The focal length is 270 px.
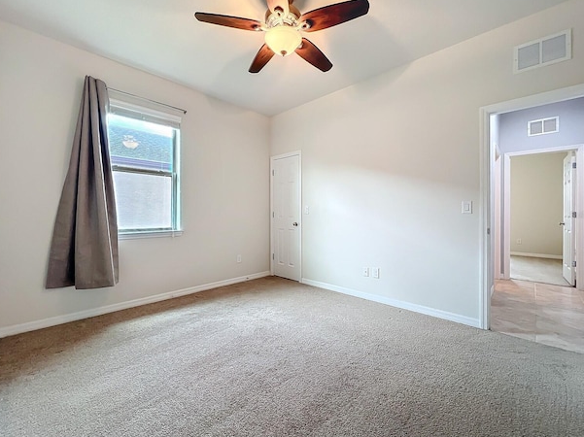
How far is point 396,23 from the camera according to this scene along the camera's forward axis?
237 centimetres

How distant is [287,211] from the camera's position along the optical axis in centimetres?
452

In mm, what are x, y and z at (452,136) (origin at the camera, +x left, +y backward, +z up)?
(-1655, -2762, 849)

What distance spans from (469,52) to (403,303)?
2700mm

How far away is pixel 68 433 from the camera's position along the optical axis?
1.38m

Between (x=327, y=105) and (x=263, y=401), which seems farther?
(x=327, y=105)

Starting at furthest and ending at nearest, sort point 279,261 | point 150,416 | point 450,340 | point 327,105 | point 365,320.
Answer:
point 279,261
point 327,105
point 365,320
point 450,340
point 150,416

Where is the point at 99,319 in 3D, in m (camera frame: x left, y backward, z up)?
(1.97, -2.84, -1.04)

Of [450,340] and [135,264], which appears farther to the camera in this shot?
[135,264]

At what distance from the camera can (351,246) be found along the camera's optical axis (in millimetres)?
3657

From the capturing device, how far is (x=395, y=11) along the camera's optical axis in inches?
87.2

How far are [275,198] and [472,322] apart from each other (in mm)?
3214

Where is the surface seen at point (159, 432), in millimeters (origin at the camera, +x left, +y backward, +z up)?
(656, -1382, -1065)

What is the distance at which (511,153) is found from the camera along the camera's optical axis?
440 cm

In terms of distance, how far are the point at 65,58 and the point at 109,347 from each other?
9.19 ft

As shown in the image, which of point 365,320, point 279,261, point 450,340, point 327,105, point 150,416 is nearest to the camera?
point 150,416

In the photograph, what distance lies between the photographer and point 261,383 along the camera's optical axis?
5.82 feet

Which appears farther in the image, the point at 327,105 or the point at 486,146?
the point at 327,105

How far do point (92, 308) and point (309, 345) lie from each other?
2.36m

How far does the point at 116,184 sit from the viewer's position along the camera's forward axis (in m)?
3.10

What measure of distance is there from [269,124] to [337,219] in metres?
2.17

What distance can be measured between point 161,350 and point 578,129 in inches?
230

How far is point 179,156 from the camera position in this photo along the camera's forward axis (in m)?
3.59
